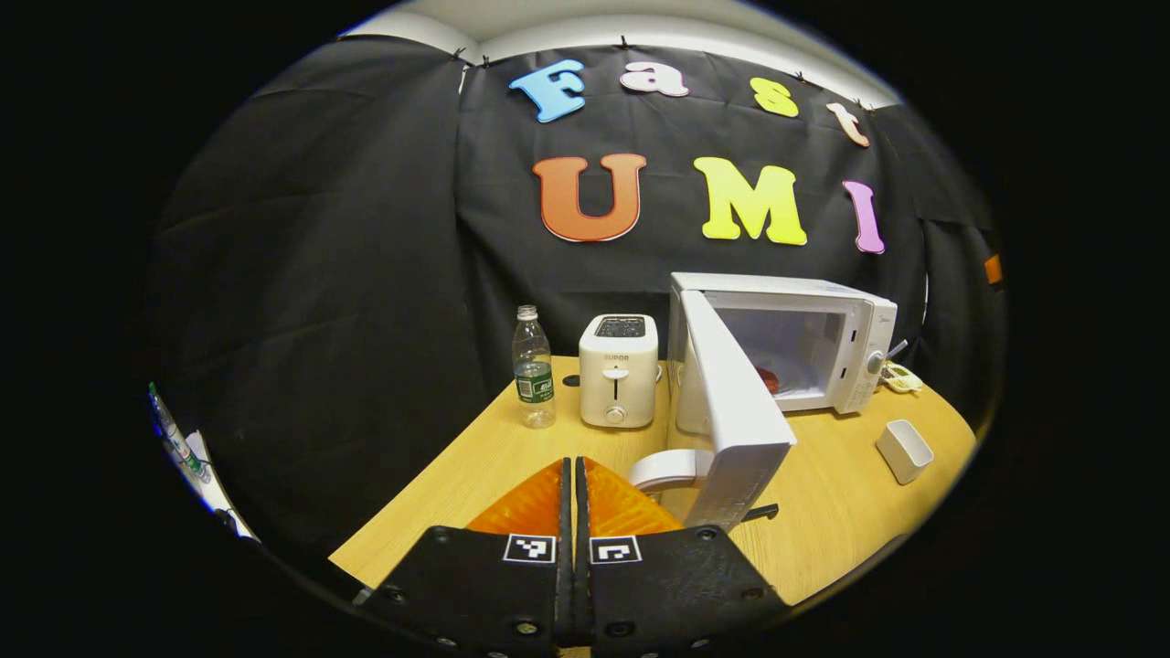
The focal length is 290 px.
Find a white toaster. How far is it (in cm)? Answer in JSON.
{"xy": [619, 339], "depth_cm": 42.7}
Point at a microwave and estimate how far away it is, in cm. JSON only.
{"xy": [778, 339], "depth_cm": 52.3}
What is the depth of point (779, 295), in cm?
34.2
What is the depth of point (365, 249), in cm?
51.0
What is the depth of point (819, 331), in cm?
41.1
